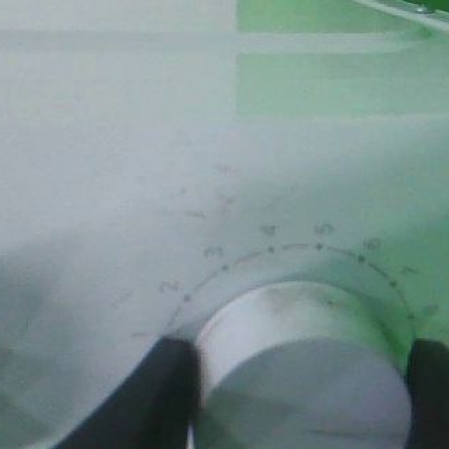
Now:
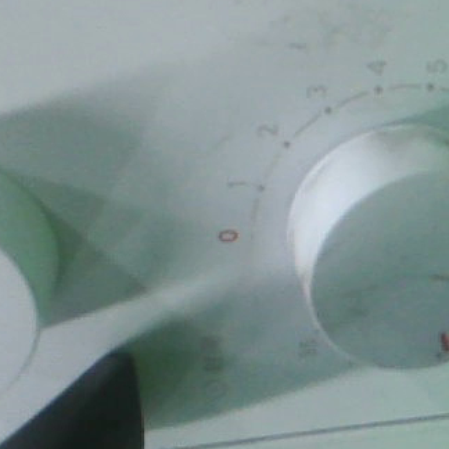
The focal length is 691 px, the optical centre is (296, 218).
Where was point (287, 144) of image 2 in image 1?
[187, 299]
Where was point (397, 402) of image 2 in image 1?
out of view
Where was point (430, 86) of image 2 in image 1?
[318, 246]
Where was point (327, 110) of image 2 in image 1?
[224, 268]
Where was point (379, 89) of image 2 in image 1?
[271, 249]
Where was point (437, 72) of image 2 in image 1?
[324, 234]
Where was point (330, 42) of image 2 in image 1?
[224, 210]
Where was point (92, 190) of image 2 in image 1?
[0, 343]
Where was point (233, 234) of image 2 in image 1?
hidden
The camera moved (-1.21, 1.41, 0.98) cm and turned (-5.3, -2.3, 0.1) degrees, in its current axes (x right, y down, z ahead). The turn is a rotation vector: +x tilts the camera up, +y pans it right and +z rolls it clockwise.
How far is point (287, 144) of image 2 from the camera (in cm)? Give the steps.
In image 1: (187, 299)
Lens distortion: small
With the camera's turn undone = (187, 299) rotated by (5.3, 2.3, -0.1) degrees = (216, 235)
Disparity in y = 235 − 144 = 91 px
Pixels from centre = 235 − 218 = 17 px
Depth = (focal length × move down − pixels from centre × move ahead) / disparity = (691 × 1.41 − 17 × 0.98) / 91 = (974.31 − 16.66) / 91 = 957.65 / 91 = 10.5 cm
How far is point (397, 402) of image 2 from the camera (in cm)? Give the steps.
In image 1: out of view, so can't triangulate
Depth by eye ≈ 13.6 cm
